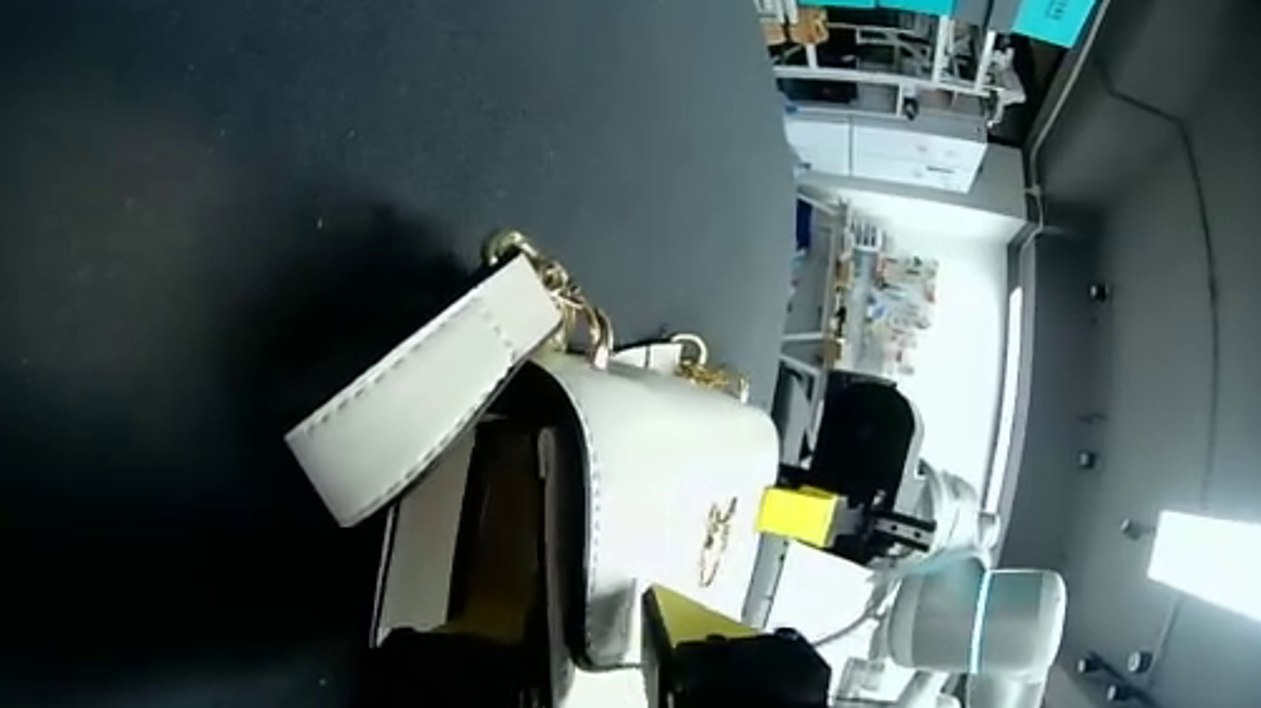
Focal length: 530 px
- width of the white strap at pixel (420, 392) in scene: 0.7 inches
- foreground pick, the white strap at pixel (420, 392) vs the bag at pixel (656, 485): the white strap
